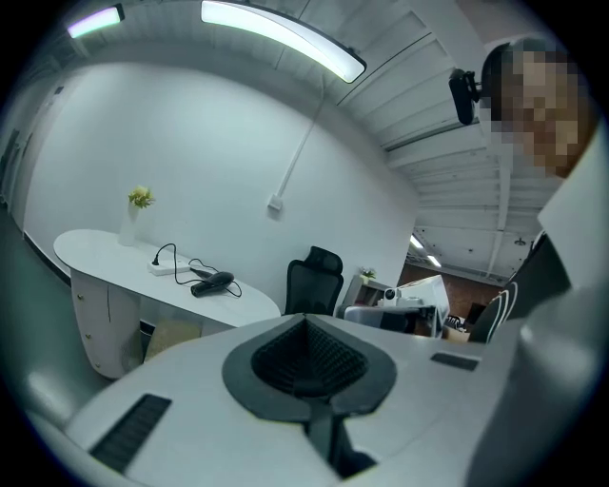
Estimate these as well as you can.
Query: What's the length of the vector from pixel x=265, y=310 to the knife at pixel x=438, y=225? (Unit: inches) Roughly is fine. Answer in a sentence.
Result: I can't find the knife in this picture.
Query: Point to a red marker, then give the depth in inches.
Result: I'd need a view that shows the red marker, and this one doesn't.
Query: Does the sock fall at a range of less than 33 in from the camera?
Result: This photo doesn't show any sock.
Query: Find the dryer and give the pixel.
Result: x=213, y=283
